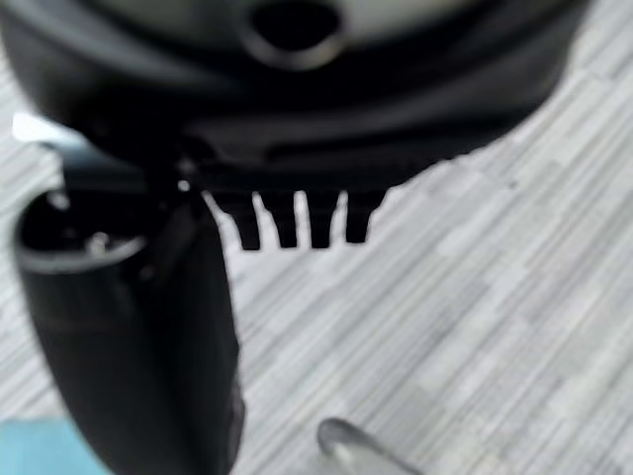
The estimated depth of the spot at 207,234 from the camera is 8.5 centimeters.
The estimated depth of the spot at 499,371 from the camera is 58.4 centimeters.
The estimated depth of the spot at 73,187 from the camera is 6.9 centimeters.
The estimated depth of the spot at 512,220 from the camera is 70.1 centimeters.
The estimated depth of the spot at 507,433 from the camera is 54.0 centimeters.
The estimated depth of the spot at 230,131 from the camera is 5.7 centimeters.
